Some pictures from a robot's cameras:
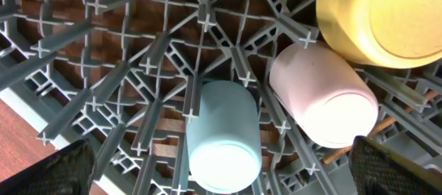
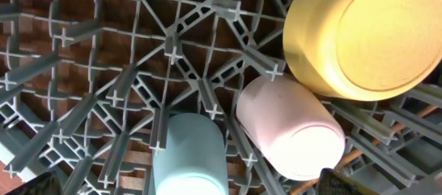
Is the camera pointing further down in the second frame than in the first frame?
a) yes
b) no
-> b)
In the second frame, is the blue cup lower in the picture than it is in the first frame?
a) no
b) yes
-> b)
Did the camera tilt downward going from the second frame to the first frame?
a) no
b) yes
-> b)
